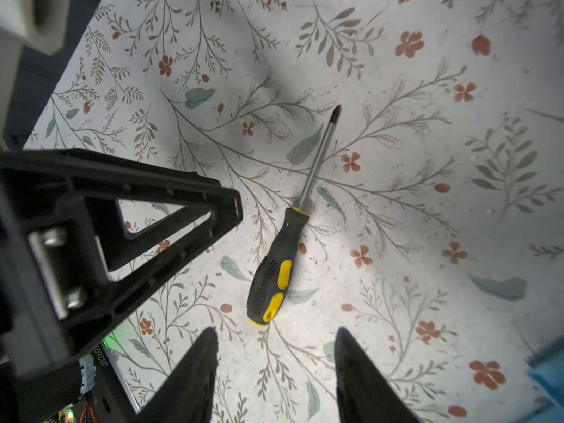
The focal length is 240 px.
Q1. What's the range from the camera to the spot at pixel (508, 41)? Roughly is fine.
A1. 6 in

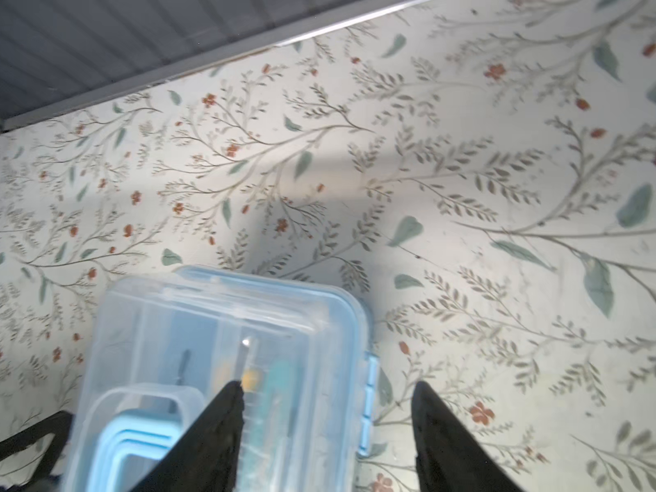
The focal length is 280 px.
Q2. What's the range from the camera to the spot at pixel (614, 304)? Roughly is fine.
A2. 7 in

